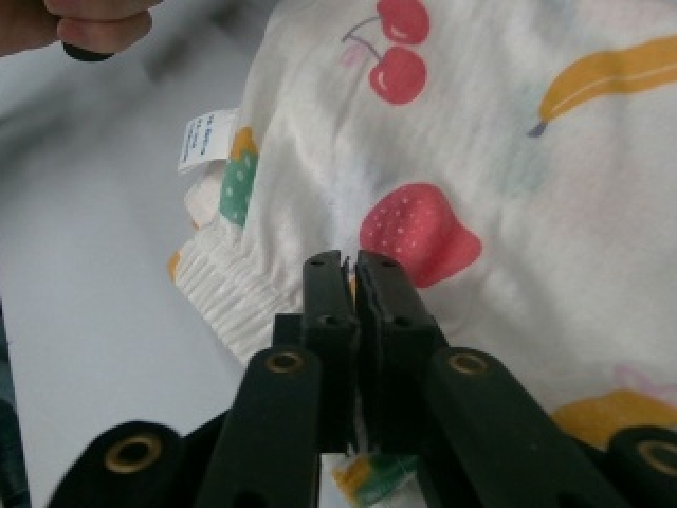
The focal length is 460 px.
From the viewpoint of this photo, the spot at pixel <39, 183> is 24.2 cm away.
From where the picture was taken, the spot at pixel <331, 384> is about 7.5 cm away.
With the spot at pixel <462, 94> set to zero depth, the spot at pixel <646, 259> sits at -2.4 cm.
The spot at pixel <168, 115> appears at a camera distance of 21.0 cm.
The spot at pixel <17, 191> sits 24.8 cm from the camera.
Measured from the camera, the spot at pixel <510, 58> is 12.7 cm away.
